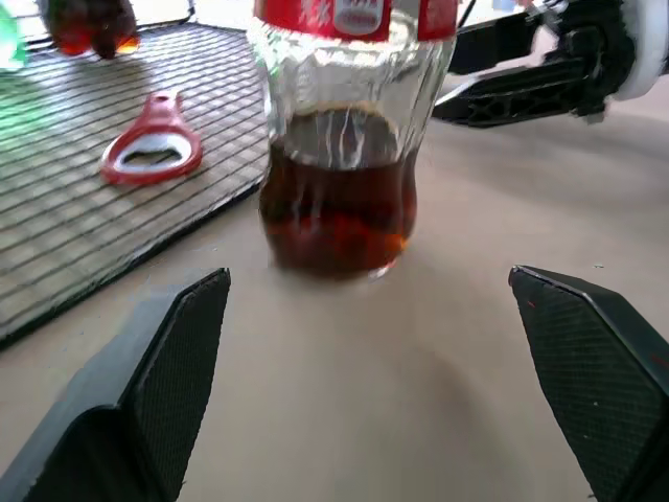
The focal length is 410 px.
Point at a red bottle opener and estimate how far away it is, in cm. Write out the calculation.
Pixel: (159, 131)
Endpoints: (101, 164), (186, 125)
Apparent span = sqrt((186 - 101)^2 + (164 - 125)^2) = 94 px
Physical span ≈ 4.6 cm
Depth = focal length * physical span / apparent span = 410 * 4.6 / 94 = 20.1 cm
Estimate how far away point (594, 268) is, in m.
0.156
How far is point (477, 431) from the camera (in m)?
0.101
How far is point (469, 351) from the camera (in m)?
0.122
